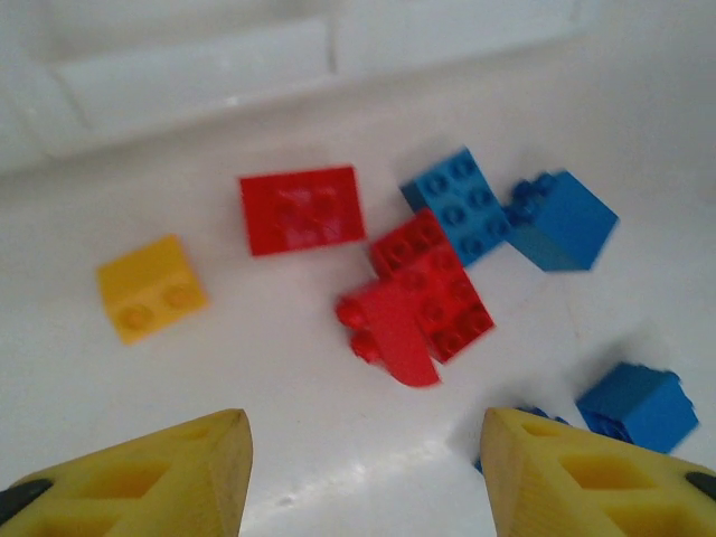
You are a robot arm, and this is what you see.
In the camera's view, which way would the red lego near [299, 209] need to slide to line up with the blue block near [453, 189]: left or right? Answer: right
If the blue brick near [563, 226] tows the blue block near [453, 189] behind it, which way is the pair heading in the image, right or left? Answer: right
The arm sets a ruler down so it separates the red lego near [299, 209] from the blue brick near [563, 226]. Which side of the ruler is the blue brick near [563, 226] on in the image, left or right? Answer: right
